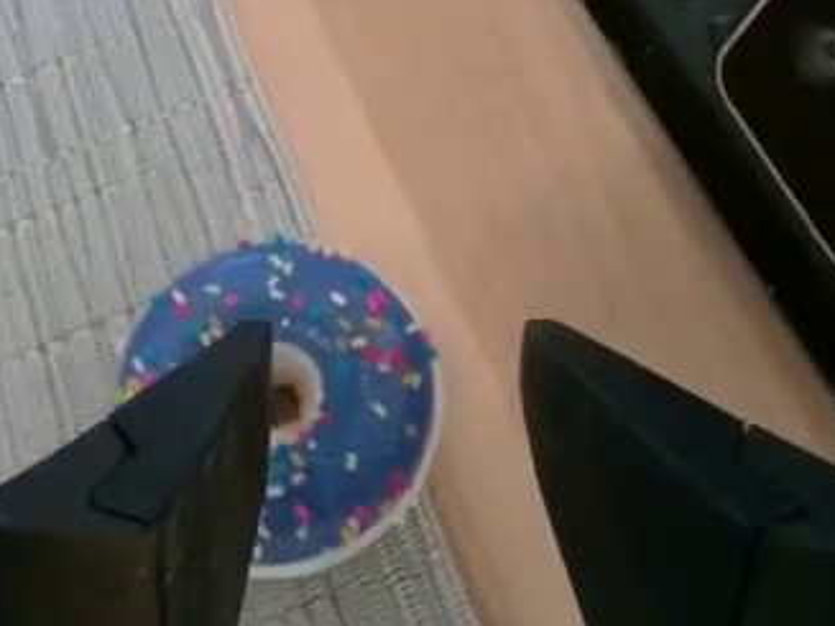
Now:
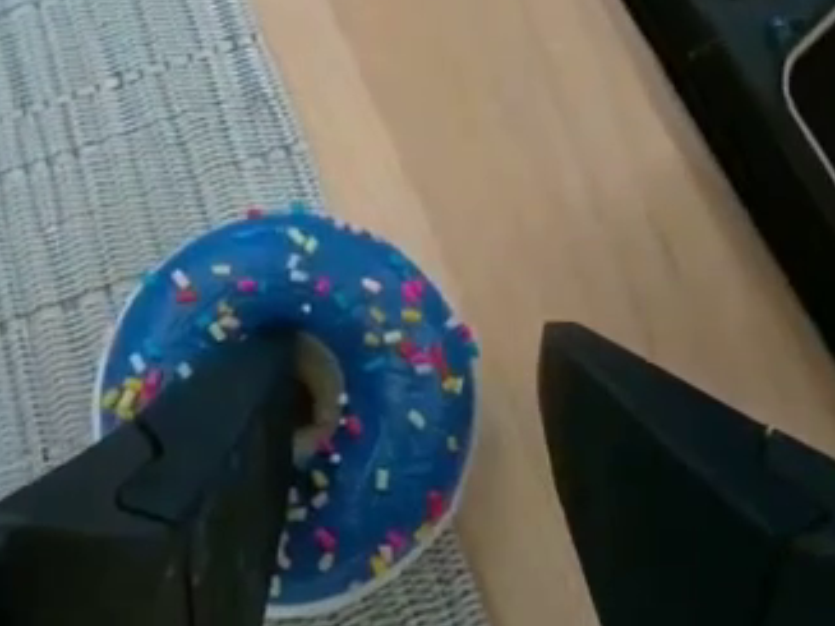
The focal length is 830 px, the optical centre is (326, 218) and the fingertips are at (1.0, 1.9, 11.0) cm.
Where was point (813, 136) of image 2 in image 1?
[745, 124]
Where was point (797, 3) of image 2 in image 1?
[734, 1]
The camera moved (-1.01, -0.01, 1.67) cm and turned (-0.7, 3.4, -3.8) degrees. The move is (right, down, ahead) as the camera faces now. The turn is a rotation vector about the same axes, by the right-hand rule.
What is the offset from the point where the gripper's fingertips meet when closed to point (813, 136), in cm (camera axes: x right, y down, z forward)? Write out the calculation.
Match in image 1: (745, 124)
Lens distortion: small
Without the rotation = (745, 124) rotated by (0.7, -3.4, 3.8) degrees = (691, 142)
Disparity in x = 691 − 813 = -122 px
Pixels from centre = 691 − 326 = 365 px
Depth = (focal length × move right − pixels from centre × move ahead) / disparity = (830 × (-1.01) − 365 × 1.67) / (-122) = (-838.3 − 609.55) / (-122) = -1447.85 / (-122) = 11.9 cm
Right of the camera = (x − centre x) × depth / focal length = (813 − 326) × 11.9 / 830 = 7.0 cm
Down from the camera = (y − centre y) × depth / focal length = (136 − 218) × 11.9 / 830 = -1.2 cm
Offset = (right, down, depth) − fingertips = (7.0, -1.2, 11.9) − (1.0, 1.9, 11.0) = (6.0, -3.1, 0.9) cm
Between the fingers? no
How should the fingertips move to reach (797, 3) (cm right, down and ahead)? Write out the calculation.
Match in image 1: (734, 1)
Lens distortion: small
Without the rotation = (734, 1) rotated by (0.7, -3.4, 3.8) degrees = (689, 21)
Disparity in x = 689 − 797 = -108 px
Pixels from centre = 689 − 326 = 363 px
Depth = (focal length × move right − pixels from centre × move ahead) / disparity = (830 × (-1.01) − 363 × 1.67) / (-108) = (-838.3 − 606.21) / (-108) = -1444.51 / (-108) = 13.4 cm
Right of the camera = (x − centre x) × depth / focal length = (797 − 326) × 13.4 / 830 = 7.6 cm
Down from the camera = (y − centre y) × depth / focal length = (3 − 218) × 13.4 / 830 = -3.5 cm
Offset = (right, down, depth) − fingertips = (7.6, -3.5, 13.4) − (1.0, 1.9, 11.0) = (6.6, -5.4, 2.4) cm
Between the fingers? no
